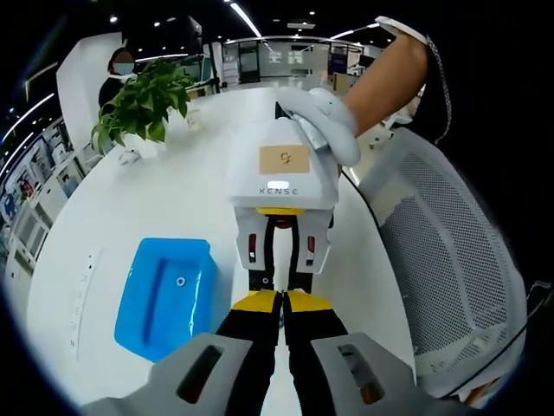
So which is further, the spot at pixel <158, 76> or the spot at pixel <215, 348>?
the spot at pixel <158, 76>

Find the difference in distance from the camera, the spot at pixel <176, 151> versus the spot at pixel <168, 223>. (Unit: cm) A rough figure will do.
22 cm

For this image, is the spot at pixel <396, 289> less than 13 cm away from the camera? (Y/N)
N

Work out whether the spot at pixel <385, 184> or the spot at pixel <290, 202> is the more distant one.
the spot at pixel <385, 184>

How far is the spot at pixel <168, 223> located from the spot at pixel <215, 348> (cm)? A rough figure will do.
33 cm

